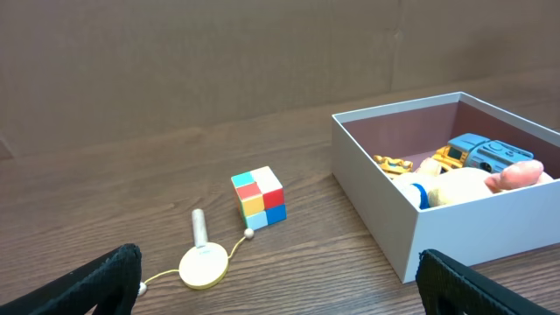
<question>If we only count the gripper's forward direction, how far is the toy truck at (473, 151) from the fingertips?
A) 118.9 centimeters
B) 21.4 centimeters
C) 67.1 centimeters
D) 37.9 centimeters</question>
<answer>B</answer>
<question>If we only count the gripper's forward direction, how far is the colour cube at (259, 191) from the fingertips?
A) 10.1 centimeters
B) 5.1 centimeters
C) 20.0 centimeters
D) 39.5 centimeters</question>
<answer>C</answer>
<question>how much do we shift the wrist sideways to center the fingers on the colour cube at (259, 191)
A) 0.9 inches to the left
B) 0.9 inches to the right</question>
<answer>A</answer>
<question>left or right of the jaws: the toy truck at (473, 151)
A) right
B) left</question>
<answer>A</answer>
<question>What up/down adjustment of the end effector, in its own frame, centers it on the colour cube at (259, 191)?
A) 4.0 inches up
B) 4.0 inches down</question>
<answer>B</answer>
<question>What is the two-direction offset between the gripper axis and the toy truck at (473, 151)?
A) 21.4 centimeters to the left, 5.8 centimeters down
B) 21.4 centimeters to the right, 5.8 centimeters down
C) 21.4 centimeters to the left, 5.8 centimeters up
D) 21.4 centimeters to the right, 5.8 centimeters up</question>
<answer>B</answer>
